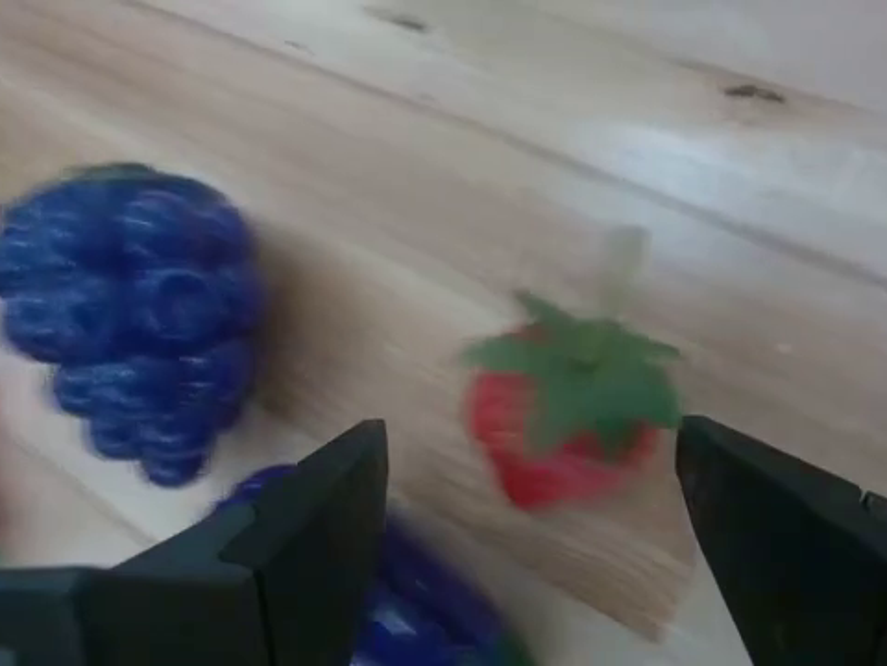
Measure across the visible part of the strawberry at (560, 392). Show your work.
Physical span: about 4.0 cm
Endpoints: (477, 440), (655, 339)
Apparent span = sqrt((655 - 477)^2 + (440 - 339)^2) = 205 px
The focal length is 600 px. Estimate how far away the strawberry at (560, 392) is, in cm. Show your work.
Distance from the camera = focal length * physical span / apparent span = 600 * 4.0 / 205 = 11.7 cm
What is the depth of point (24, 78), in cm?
17.1
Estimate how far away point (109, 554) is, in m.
0.152
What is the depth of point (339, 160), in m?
0.140
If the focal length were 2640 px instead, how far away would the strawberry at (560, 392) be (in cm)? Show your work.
Distance from the camera = focal length * physical span / apparent span = 2640 * 4.0 / 205 = 51.5 cm
